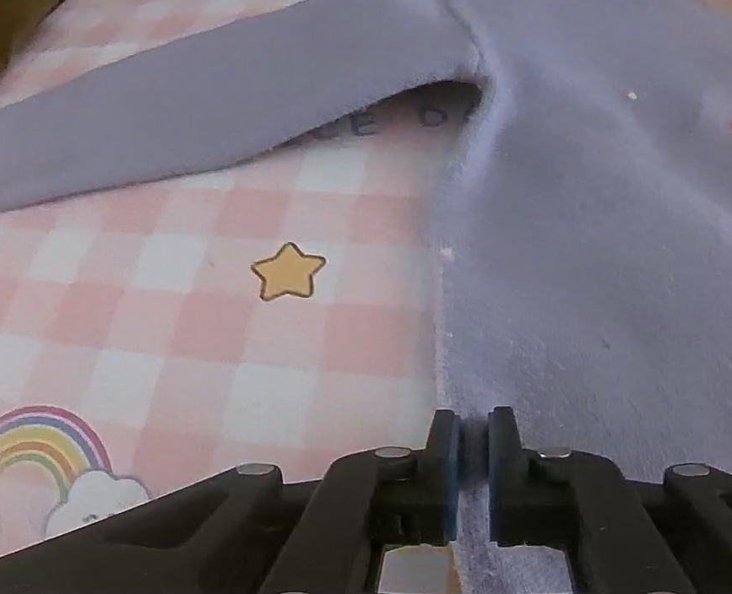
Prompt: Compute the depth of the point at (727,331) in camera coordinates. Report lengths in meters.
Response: ~0.168m

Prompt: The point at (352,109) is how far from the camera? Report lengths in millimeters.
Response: ~253mm

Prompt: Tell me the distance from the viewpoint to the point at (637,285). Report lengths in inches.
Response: ~7.2in

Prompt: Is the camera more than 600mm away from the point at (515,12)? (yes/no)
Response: No

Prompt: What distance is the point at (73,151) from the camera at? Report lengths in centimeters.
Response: ~27.2cm

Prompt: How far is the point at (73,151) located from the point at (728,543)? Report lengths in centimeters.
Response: ~29.4cm

